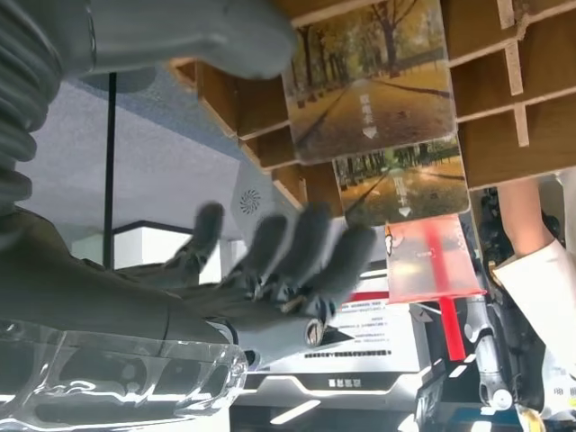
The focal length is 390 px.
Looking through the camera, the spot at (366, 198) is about 17.4 cm away.
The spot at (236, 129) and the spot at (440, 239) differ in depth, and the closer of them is the spot at (236, 129).
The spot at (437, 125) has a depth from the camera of 12.2 cm.
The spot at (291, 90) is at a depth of 13.8 cm.
